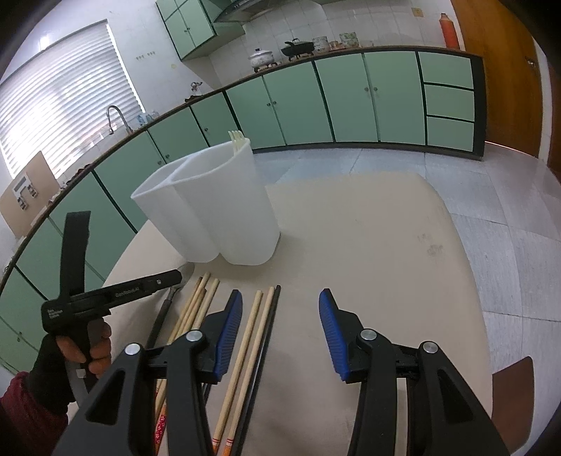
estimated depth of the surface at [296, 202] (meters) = 0.296
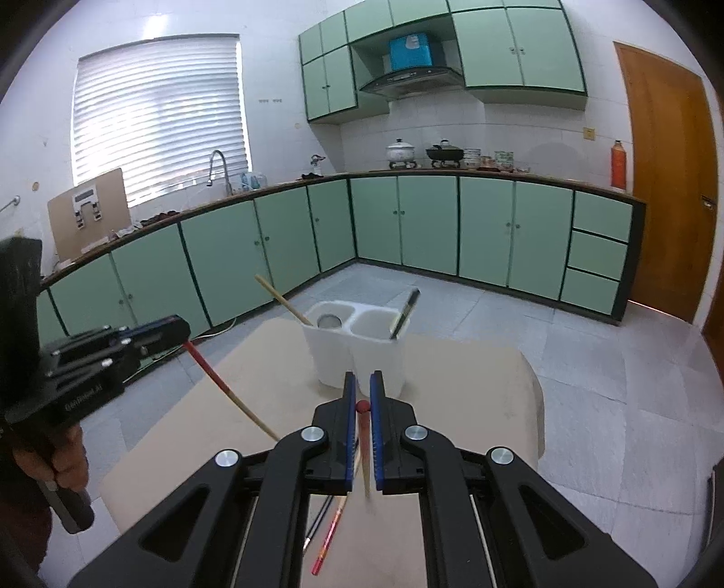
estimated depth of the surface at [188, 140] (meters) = 1.439
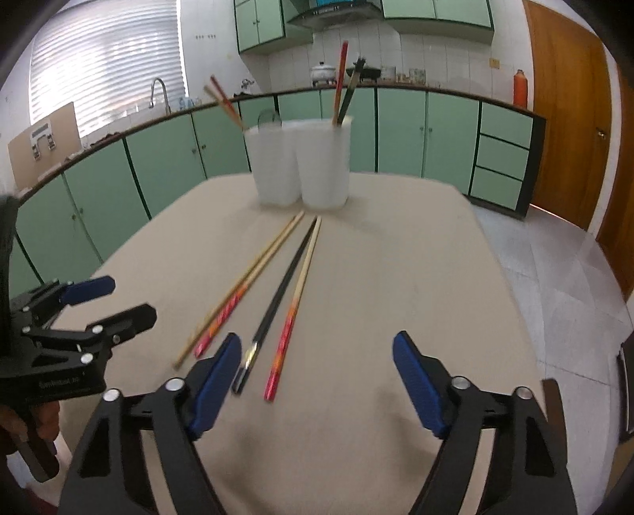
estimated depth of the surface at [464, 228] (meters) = 0.274
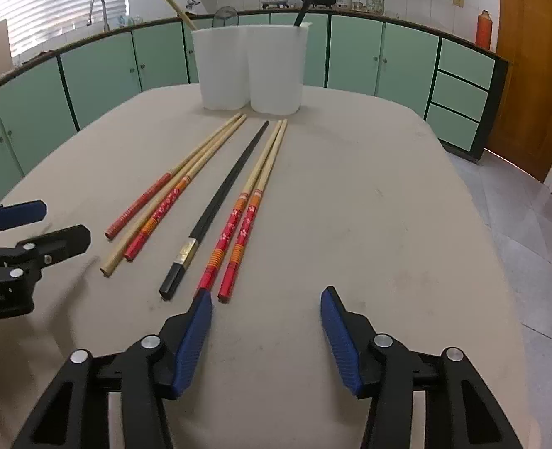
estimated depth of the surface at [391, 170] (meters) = 0.214
